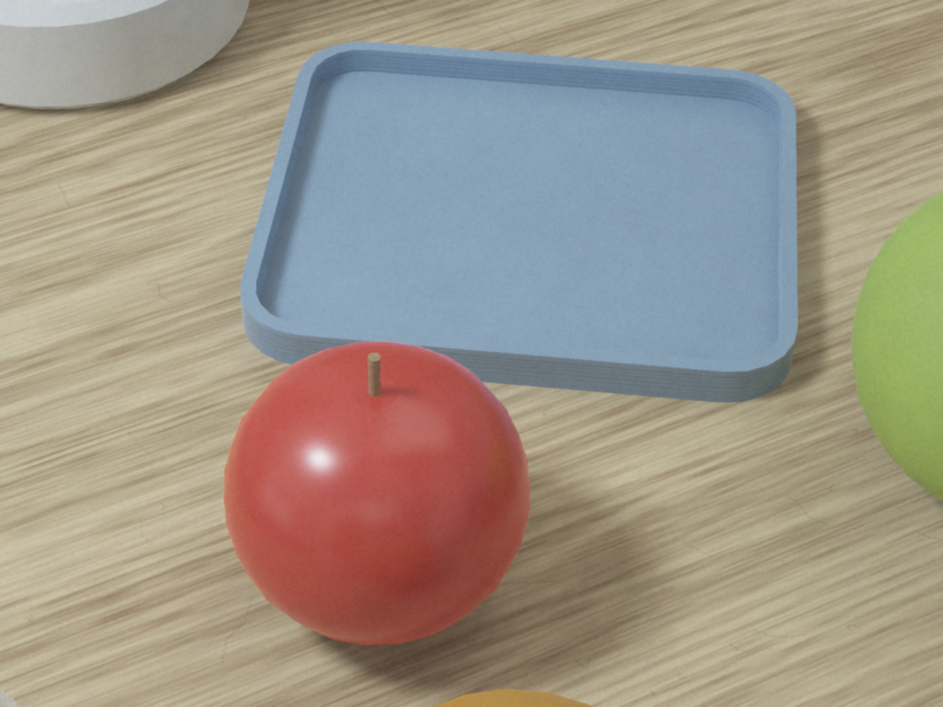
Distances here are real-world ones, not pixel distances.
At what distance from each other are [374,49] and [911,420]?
0.697 ft

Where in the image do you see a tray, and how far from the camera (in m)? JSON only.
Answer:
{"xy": [534, 220], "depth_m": 0.551}

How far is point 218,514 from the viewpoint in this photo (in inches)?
18.88

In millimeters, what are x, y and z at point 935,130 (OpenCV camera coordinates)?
(131, -63, 586)

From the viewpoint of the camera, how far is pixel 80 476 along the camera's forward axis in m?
0.487

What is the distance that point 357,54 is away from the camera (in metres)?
0.592

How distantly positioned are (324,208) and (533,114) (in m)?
0.070

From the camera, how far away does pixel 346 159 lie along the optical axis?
1.864ft

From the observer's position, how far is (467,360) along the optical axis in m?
0.507

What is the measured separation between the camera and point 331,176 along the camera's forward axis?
0.563m

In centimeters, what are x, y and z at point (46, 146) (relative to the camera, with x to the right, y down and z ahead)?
(-11.7, -5.7, 57.5)

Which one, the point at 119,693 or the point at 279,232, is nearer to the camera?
the point at 119,693

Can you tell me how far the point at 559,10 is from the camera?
625 mm

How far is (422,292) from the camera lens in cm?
53.0

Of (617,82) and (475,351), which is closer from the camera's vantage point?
(475,351)

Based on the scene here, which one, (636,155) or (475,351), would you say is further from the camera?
(636,155)

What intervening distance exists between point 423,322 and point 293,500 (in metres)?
0.114

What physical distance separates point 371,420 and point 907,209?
20.5 centimetres
